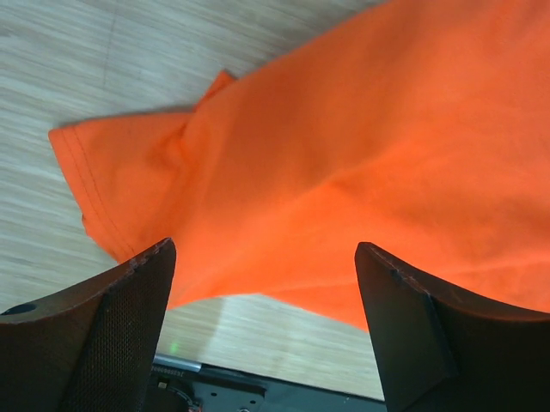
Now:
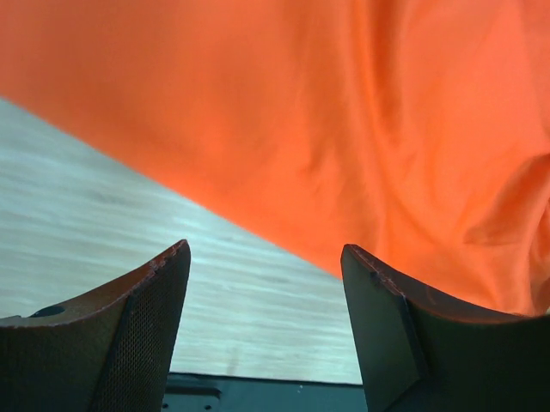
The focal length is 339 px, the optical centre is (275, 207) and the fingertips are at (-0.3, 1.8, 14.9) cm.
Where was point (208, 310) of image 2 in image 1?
[256, 323]
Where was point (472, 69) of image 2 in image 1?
out of view
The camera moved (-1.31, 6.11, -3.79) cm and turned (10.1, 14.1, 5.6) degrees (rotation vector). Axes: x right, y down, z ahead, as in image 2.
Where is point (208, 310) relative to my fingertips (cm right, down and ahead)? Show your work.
In image 1: (256, 323)
Lens distortion: small
Corrected for the turn = (256, 323) rotated by (-10.1, -14.1, -5.6) degrees = (180, 408)
Parallax in y = 408 - 310 = 98 px
Pixels from centre = 408 - 207 = 201 px
Depth = (focal length · move down - pixels from centre · move ahead) / parallax = (339 · 6.11 - 201 · (-3.79)) / 98 = (2071.29 - (-761.79)) / 98 = 2833.08 / 98 = 28.9 cm
Right of the camera = (x - centre x) · depth / focal length = (208 - 275) · 28.9 / 339 = -5.7 cm
Down from the camera = (y - centre y) · depth / focal length = (310 - 207) · 28.9 / 339 = 8.8 cm
Offset = (right, down, depth) - fingertips = (-5.7, 8.8, 28.9) - (-0.3, 1.8, 14.9) = (-5.4, 7.0, 14.0) cm
If I closed now, would that point be between the fingertips? no
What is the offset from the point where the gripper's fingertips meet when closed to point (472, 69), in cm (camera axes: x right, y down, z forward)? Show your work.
In image 1: out of view, so can't triangulate
Depth by eye ≈ 26.1 cm
Right of the camera ≈ 15.4 cm
Down from the camera ≈ -10.9 cm
Offset = (right, down, depth) - fingertips = (15.4, -10.9, 26.1) - (-0.3, 1.8, 14.9) = (15.7, -12.7, 11.2) cm
If I closed now, would that point be between the fingertips? no
